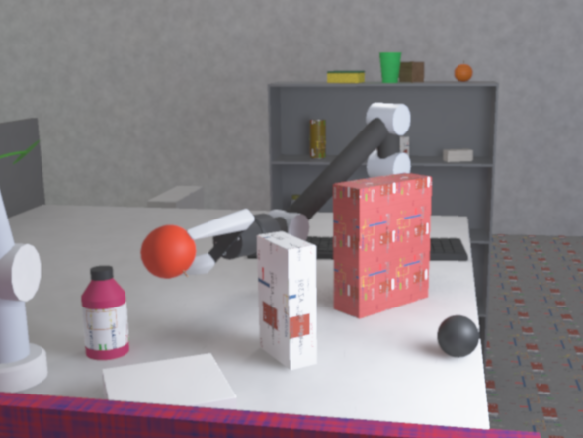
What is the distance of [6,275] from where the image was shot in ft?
2.906

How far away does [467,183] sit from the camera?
97.63 inches

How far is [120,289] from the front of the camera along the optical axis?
1019 millimetres

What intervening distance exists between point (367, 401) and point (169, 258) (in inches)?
12.39

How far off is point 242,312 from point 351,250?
202 millimetres

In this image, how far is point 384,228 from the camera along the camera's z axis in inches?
45.16

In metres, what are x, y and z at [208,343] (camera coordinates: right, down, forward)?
(-0.117, 0.177, 1.063)

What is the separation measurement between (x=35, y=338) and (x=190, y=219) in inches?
30.89

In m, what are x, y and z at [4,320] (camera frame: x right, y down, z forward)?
(-0.347, 0.123, 0.913)

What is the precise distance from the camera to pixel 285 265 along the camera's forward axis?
945mm

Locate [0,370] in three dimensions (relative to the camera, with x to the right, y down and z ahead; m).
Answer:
(-0.350, 0.182, 0.907)

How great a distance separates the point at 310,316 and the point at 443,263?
0.539m

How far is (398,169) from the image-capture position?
4.416 feet

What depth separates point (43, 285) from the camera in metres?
1.345

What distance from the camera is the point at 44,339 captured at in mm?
1091

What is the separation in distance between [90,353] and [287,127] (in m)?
1.628

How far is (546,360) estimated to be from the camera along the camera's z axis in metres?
2.649
